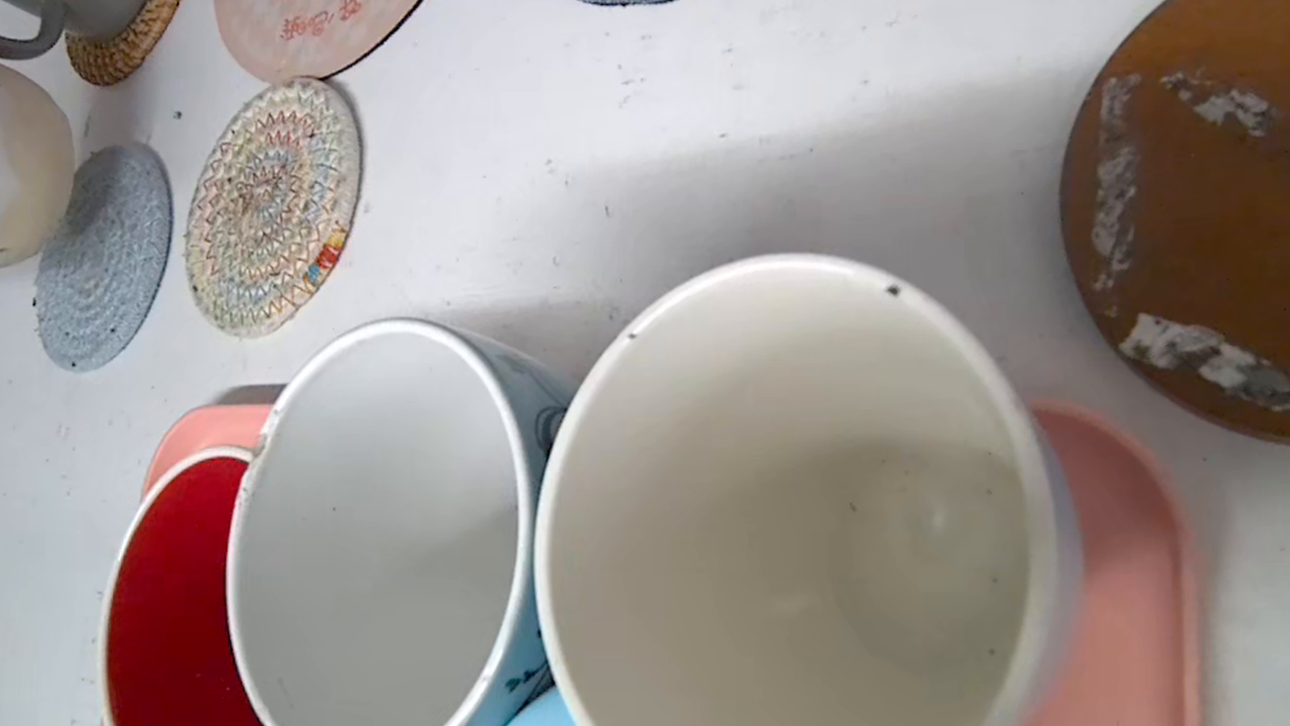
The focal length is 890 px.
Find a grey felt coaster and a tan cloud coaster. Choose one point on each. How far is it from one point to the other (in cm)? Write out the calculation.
Grey felt coaster: pixel (101, 266), depth ≈ 42.9 cm
Tan cloud coaster: pixel (101, 57), depth ≈ 47.0 cm
Offset in the image plane ≈ 11.2 cm
Depth offset = 47.0 - 42.9 = 4.1 cm
Total distance = sqrt(offset in the image plane^2 + depth offset^2) = sqrt(11.2^2 + 4.1^2) = 11.9 cm
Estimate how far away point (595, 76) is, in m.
0.31
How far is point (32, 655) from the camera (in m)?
0.41
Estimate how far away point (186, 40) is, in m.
0.44
